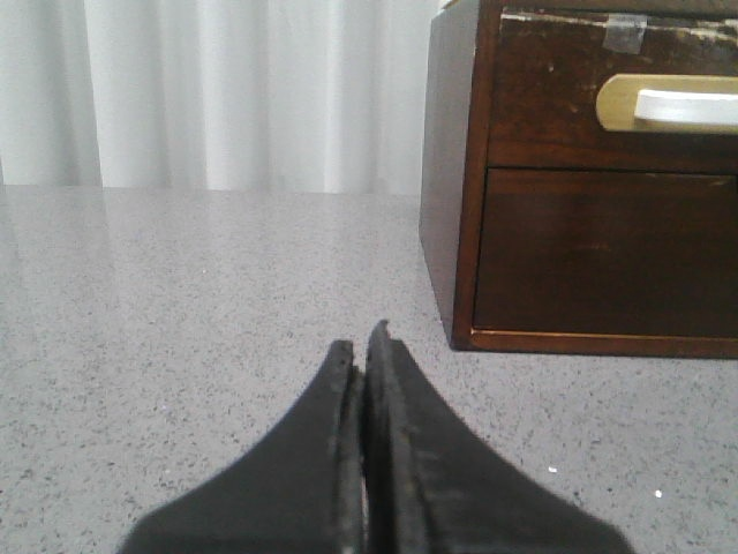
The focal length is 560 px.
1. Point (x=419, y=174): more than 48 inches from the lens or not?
No.
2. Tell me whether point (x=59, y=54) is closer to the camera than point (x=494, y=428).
No.
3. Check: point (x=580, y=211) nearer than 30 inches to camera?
Yes.
